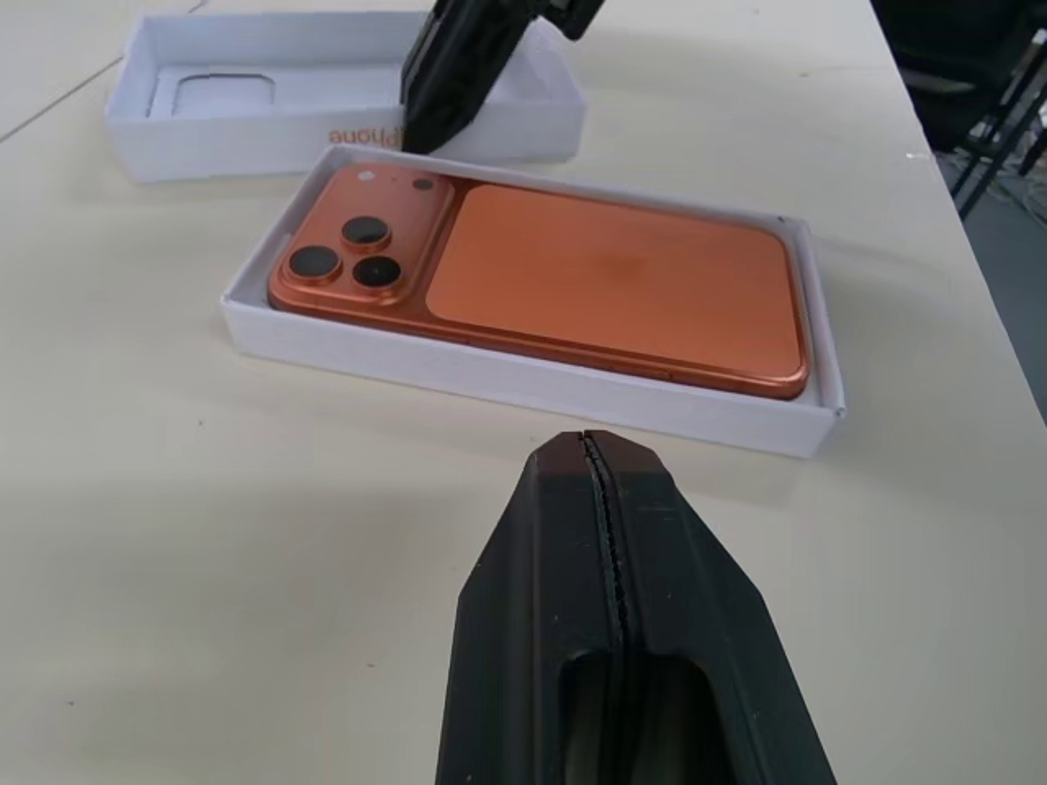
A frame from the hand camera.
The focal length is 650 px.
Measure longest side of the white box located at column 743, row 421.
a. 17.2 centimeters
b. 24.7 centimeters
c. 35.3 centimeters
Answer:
a.
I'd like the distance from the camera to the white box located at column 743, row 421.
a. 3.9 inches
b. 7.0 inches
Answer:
b.
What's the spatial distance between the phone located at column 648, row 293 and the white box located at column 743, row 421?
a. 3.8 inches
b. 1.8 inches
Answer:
b.
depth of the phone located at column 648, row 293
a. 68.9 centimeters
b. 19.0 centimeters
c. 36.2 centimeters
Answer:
b.
